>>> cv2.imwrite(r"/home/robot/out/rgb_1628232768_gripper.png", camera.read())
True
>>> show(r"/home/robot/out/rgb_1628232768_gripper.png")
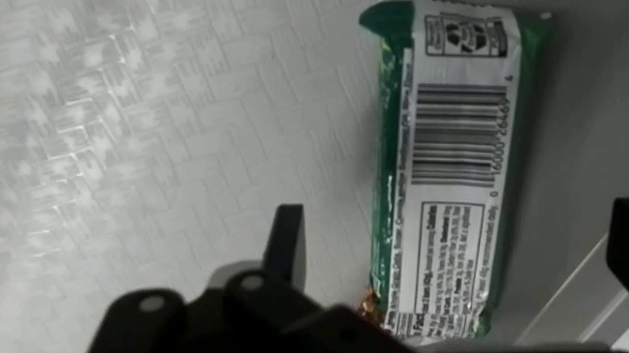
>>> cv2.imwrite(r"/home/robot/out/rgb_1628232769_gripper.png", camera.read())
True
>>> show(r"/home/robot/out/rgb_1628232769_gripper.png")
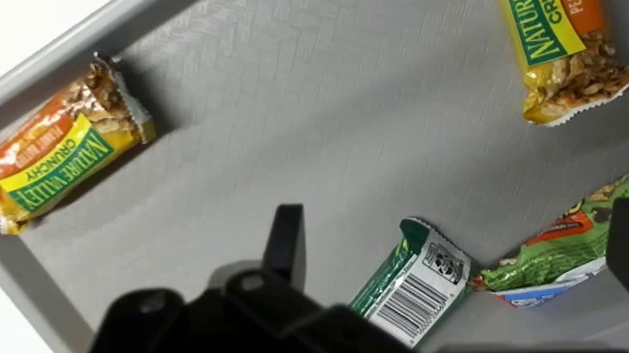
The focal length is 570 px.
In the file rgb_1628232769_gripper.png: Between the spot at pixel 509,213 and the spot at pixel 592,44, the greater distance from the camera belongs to the spot at pixel 509,213.
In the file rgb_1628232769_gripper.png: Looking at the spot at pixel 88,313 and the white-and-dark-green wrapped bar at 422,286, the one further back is the spot at pixel 88,313.
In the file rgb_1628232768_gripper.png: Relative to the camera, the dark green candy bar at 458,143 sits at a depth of 16.2cm.
